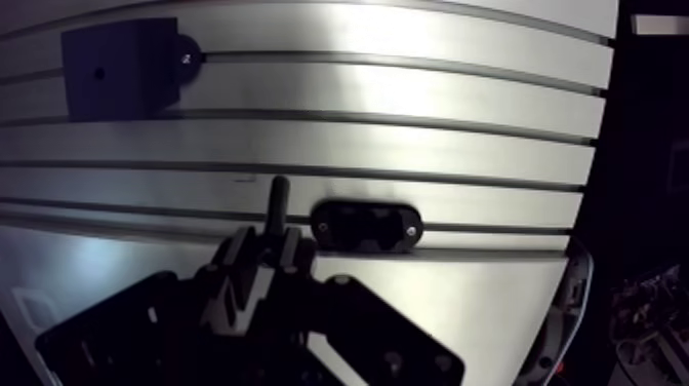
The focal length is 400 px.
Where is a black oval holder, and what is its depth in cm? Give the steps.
Pixel: (366, 226)
Edges: (309, 224), (423, 229)
Apparent size = sqrt((423 - 309)^2 + (229 - 224)^2) = 114 px
True size: about 10.5 cm
Distance = focal length * true size / apparent size = 400 * 10.5 / 114 = 36.8 cm
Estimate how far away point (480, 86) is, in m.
0.31
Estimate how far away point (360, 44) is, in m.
0.30
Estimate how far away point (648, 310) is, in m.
1.42
